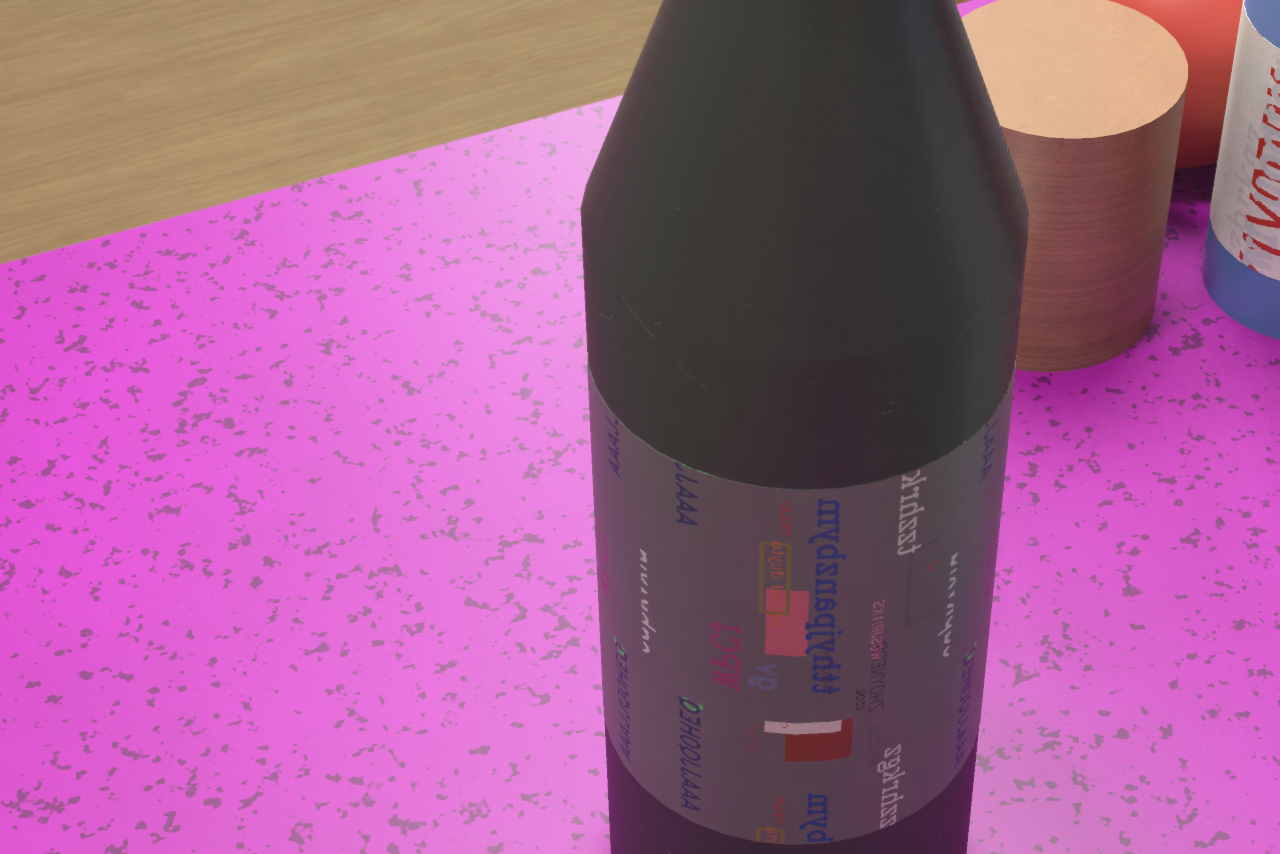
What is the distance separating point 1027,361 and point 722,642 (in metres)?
0.180

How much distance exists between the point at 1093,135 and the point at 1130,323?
5.3 cm

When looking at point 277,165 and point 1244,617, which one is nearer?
point 1244,617

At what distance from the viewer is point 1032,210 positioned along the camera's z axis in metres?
0.512

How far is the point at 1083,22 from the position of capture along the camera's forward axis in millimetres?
526

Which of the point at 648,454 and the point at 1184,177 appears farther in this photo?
the point at 1184,177

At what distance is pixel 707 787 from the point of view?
1.310 ft

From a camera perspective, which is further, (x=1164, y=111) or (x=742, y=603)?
(x=1164, y=111)

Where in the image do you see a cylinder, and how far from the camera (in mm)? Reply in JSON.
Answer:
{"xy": [1085, 165], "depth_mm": 503}

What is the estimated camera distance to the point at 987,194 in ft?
1.118

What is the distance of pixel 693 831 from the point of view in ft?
1.340

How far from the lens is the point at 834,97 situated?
32.3 centimetres

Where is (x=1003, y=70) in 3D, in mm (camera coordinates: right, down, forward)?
(70, -69, 515)

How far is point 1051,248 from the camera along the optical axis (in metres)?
0.517

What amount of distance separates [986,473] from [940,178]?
0.053 meters

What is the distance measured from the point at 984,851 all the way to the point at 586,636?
0.278 ft

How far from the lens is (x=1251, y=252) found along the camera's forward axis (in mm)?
536

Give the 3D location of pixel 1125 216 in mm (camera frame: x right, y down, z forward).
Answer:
(94, -41, 515)
